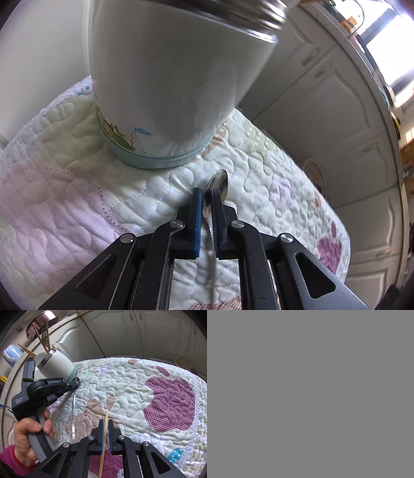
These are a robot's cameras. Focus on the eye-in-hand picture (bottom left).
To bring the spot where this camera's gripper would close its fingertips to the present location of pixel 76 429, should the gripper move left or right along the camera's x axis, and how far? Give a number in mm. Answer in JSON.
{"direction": "left", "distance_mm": 66}

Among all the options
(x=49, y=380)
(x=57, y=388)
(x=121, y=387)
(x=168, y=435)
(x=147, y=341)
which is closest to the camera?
(x=168, y=435)

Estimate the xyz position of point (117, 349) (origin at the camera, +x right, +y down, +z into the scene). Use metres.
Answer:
(0.141, -0.547, 0.702)

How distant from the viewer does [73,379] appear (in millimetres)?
235

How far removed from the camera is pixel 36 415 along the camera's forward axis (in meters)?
0.106

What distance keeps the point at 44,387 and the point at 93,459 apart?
0.157m

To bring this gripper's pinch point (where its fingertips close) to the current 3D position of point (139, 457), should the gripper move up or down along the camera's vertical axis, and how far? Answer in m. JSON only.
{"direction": "down", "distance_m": 0.021}

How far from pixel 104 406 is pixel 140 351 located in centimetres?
75.0

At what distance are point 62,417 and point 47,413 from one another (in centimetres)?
8.0

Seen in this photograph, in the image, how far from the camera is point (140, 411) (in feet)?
0.430

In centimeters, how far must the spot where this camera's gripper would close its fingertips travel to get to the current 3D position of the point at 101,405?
4.7

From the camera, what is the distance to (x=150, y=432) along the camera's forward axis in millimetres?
110

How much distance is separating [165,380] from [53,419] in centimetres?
31.7

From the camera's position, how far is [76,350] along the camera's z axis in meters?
0.532

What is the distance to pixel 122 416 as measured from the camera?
14.1 centimetres

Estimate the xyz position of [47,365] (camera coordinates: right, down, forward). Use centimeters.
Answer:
(-16.1, -10.4, 16.9)

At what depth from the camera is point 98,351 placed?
0.761 metres

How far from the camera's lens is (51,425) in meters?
0.124

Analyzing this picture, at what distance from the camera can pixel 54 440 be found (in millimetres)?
179

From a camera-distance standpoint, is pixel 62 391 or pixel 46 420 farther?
pixel 62 391

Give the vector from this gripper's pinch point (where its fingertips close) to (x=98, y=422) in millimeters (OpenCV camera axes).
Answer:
(-13, 5, 24)

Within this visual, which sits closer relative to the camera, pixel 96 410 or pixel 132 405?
pixel 132 405

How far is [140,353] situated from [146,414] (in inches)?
29.90

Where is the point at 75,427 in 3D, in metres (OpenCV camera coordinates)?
(-0.068, 0.061, 0.170)

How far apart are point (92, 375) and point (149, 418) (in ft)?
0.587

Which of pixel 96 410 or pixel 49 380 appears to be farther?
pixel 96 410

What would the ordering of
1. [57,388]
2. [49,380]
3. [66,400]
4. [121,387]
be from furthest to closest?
1. [66,400]
2. [121,387]
3. [57,388]
4. [49,380]
